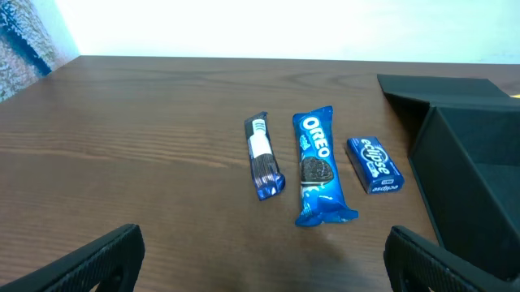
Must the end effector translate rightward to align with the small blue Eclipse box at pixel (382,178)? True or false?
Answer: True
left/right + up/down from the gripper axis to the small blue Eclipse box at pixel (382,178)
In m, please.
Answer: 0.131 right; 0.085 down
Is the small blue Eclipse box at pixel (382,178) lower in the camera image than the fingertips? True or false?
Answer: False
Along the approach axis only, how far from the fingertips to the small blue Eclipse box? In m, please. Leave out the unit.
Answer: 0.170
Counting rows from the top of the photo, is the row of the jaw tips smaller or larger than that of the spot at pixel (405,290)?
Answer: Smaller
